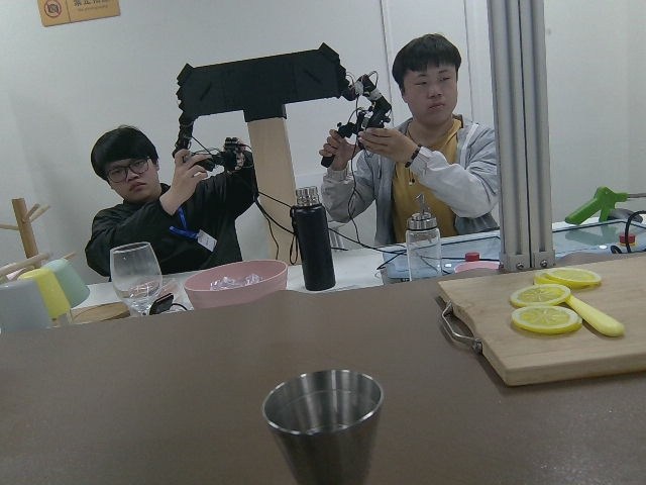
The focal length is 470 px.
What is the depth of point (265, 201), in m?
1.25
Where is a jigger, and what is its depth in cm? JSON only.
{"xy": [321, 414], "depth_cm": 20.1}
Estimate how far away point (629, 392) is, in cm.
34.9
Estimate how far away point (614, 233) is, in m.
1.04
